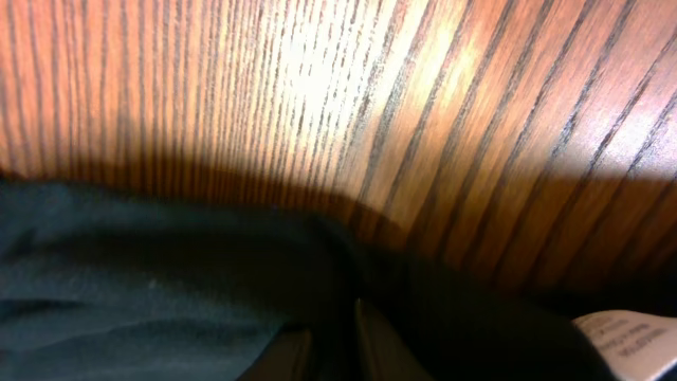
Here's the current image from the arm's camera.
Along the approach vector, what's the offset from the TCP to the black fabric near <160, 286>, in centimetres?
2.0 cm
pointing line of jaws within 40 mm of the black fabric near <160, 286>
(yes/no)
No
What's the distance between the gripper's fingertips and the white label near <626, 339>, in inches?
2.9 in
